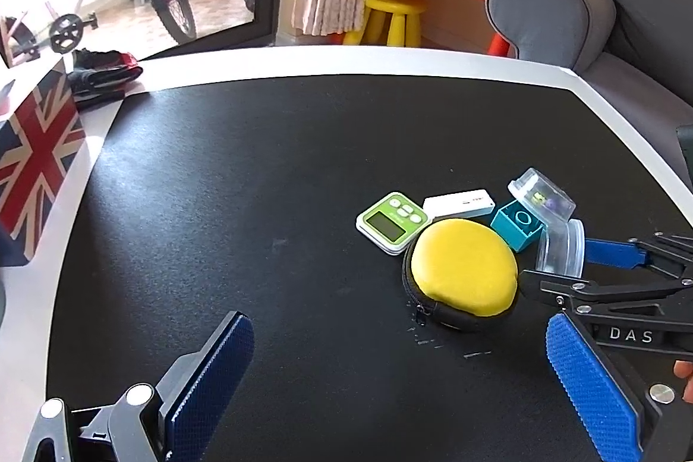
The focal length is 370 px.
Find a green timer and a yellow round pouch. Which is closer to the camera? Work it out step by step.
Green timer: pixel (391, 223), depth ≈ 25.7 cm
Yellow round pouch: pixel (460, 271), depth ≈ 21.3 cm
Compare the depths: 21.3 < 25.7
Closer to the camera: yellow round pouch
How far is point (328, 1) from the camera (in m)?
1.15
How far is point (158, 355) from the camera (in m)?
0.17
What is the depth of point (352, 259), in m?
0.24
